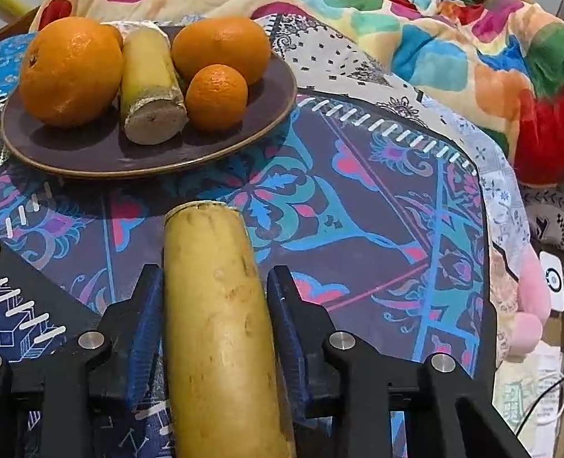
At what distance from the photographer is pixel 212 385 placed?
0.291 feet

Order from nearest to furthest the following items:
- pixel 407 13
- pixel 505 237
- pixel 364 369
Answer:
pixel 364 369 < pixel 505 237 < pixel 407 13

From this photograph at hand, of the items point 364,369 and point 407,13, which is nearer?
point 364,369

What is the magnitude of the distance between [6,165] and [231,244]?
6.12 inches

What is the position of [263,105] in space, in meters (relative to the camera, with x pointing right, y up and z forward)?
(-0.009, 0.073, 0.196)

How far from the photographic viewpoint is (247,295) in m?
0.107

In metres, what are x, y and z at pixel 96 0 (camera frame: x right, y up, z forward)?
(-0.324, 0.420, 0.462)

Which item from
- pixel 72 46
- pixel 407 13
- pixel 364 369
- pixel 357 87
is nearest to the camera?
pixel 364 369

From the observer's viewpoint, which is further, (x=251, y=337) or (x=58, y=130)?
(x=58, y=130)

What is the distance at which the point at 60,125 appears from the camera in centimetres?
15.8

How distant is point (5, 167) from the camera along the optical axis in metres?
0.153

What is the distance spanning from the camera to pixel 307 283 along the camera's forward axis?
147 mm

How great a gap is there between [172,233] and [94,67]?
102 millimetres

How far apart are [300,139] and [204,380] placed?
5.94 inches

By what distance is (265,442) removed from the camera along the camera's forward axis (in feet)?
0.269

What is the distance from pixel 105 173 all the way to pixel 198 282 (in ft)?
0.226

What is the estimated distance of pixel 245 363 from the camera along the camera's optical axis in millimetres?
95

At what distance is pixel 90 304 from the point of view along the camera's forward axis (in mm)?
120

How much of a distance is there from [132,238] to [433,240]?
148 mm

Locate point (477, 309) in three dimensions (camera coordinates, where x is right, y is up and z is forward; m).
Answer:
(0.099, -0.041, 0.148)

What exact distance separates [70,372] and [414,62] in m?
0.510

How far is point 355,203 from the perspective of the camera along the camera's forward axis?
177 millimetres
